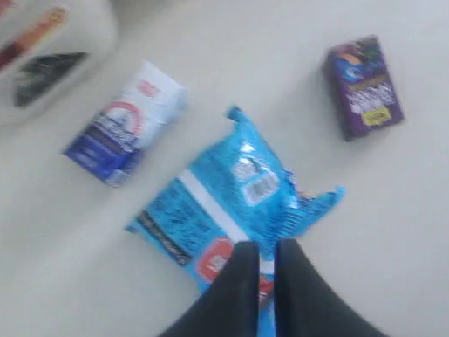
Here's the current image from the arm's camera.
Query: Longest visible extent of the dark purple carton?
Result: about 3.2in
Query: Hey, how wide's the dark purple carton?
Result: about 2.0in
